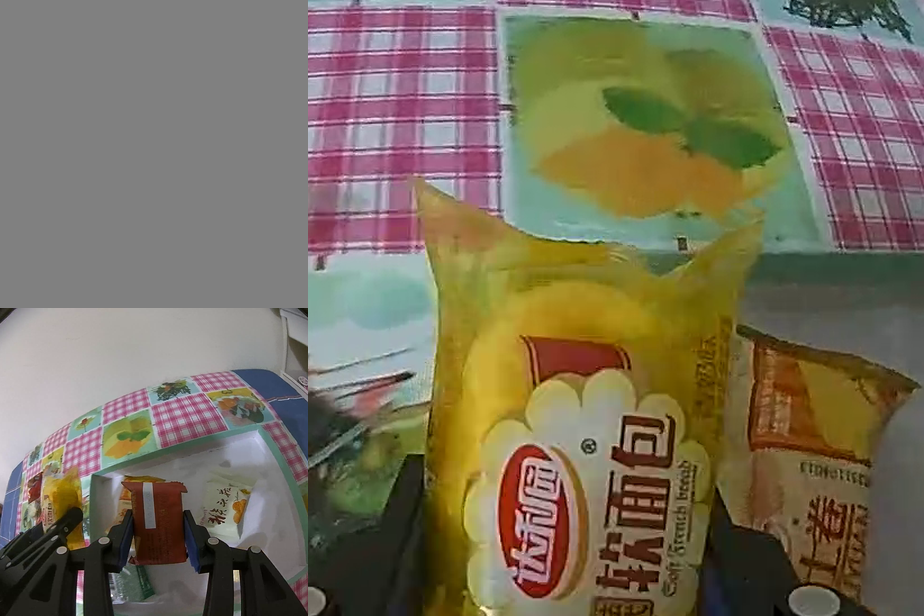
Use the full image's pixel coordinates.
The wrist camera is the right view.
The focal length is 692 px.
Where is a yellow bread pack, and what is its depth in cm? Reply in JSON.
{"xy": [584, 491], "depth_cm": 8.8}
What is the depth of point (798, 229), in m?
0.245
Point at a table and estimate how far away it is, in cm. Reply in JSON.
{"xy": [349, 89], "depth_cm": 25.2}
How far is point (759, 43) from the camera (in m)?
0.291
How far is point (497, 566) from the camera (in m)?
0.084
